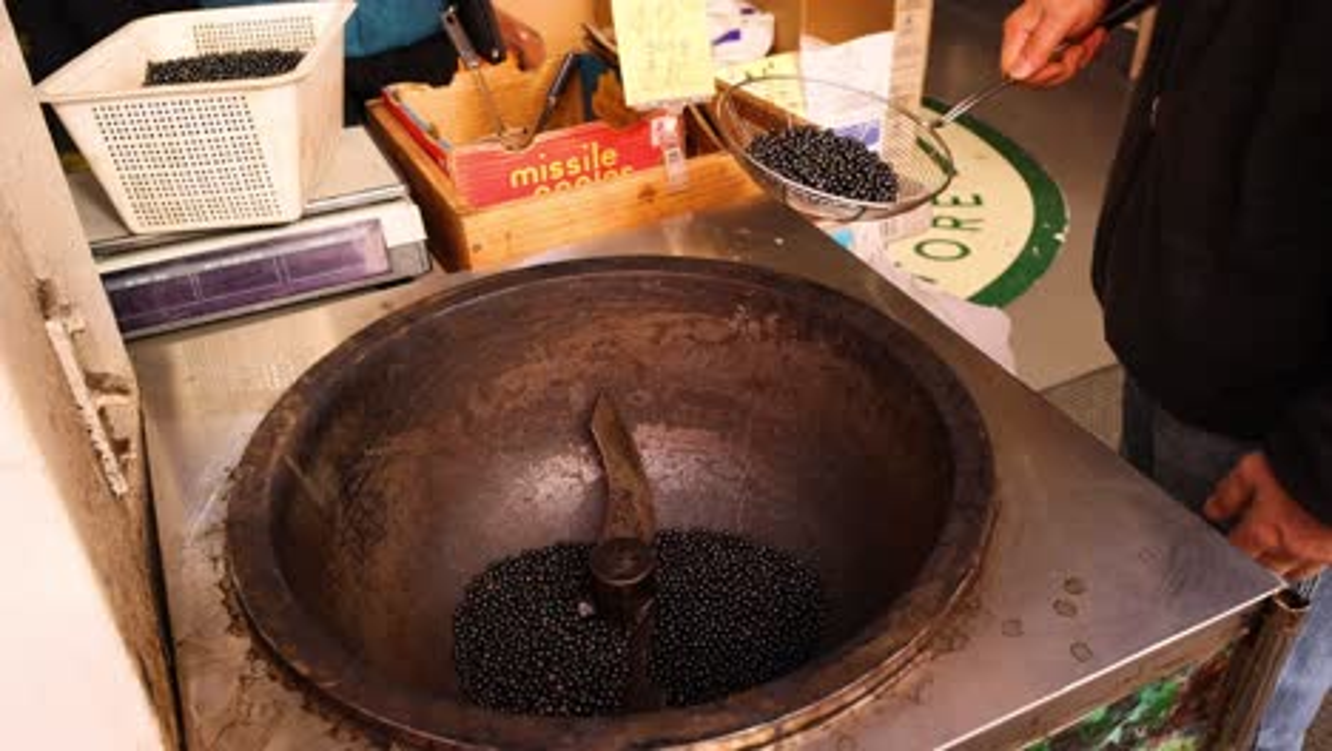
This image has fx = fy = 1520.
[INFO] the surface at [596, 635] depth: 123.1 centimetres
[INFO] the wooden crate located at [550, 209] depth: 150.6 centimetres
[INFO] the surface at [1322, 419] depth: 120.0 centimetres
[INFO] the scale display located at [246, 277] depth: 143.5 centimetres
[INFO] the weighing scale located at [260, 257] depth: 143.2 centimetres
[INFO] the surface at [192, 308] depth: 142.9 centimetres
